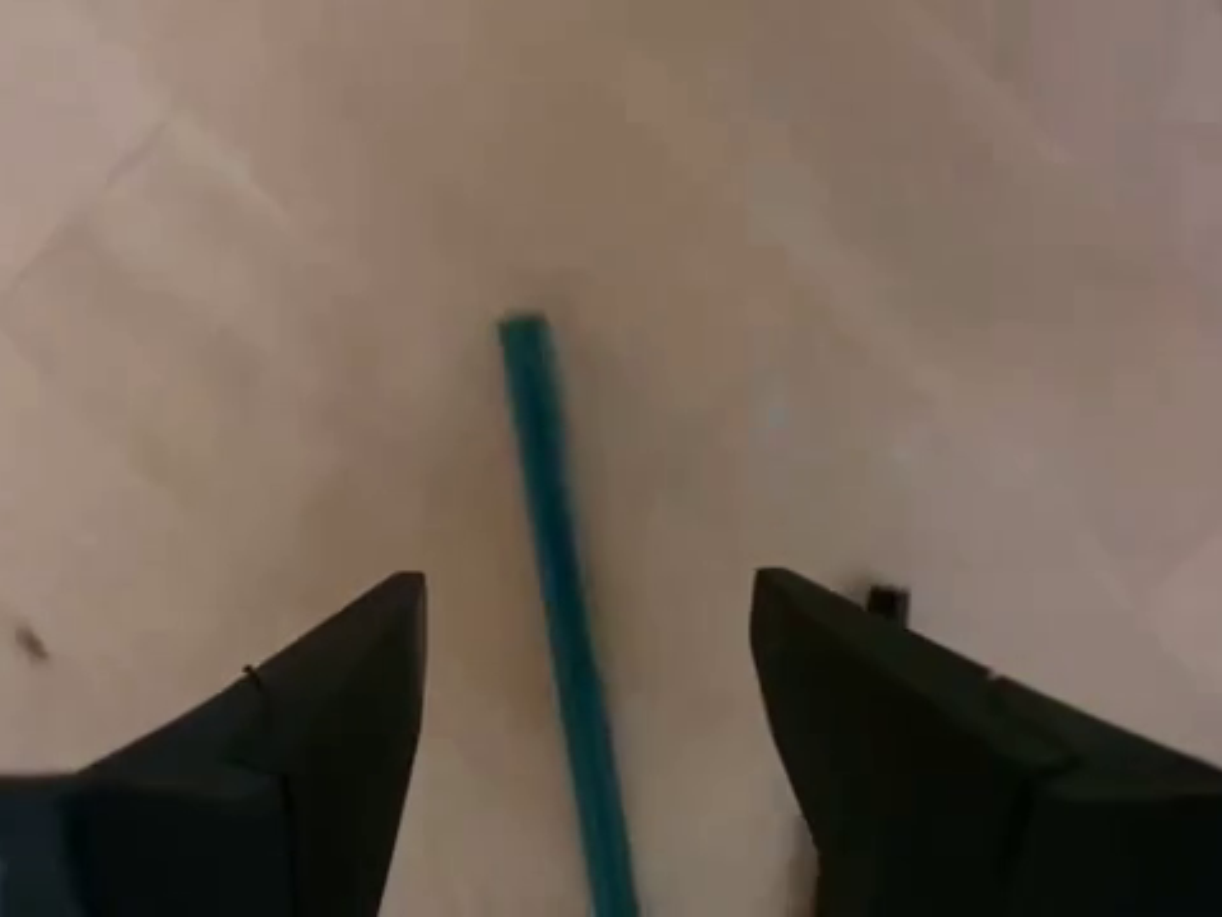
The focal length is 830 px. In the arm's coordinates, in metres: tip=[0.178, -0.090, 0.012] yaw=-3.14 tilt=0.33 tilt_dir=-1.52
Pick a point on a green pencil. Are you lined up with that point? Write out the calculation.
Green pencil: pixel (538, 459)
Spot straight below the gripper: (576, 575)
Error right in the image ≈ -0.006 m
Error up in the image ≈ 0.019 m
Image right, in the arm's axes = (cos(yaw), sin(yaw)) = (cos(-3.14), sin(-3.14)) = (-1.000, -0.002)
Image up, in the arm's axes = (-sin(yaw), cos(yaw)) = (0.002, -1.000)
Move = error right * image right + error up * image up = -0.006 * (-1.000, -0.002) + 0.019 * (0.002, -1.000) = (0.006, -0.019) m
Target = tip + move = (0.178, -0.090) + (0.006, -0.019) = (0.184, -0.109) m
Distance to move = sqrt(0.006^2 + (-0.019)^2) = 0.01992 m
Lined up (within 0.02 m)? 0.01992 < 0.02, so yes
